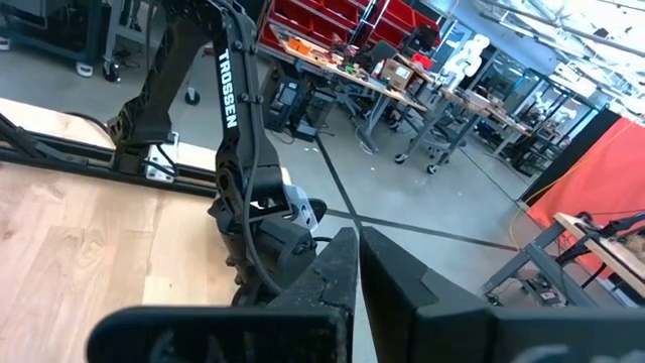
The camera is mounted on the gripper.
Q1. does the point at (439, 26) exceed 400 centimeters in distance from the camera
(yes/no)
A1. yes

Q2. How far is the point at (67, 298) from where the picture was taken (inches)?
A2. 16.9 inches

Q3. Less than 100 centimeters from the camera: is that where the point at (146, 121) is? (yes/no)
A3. yes

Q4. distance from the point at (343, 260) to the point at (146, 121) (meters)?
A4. 0.585 meters

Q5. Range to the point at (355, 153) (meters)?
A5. 3.540 meters

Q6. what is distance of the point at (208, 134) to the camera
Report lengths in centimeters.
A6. 245.5 centimeters

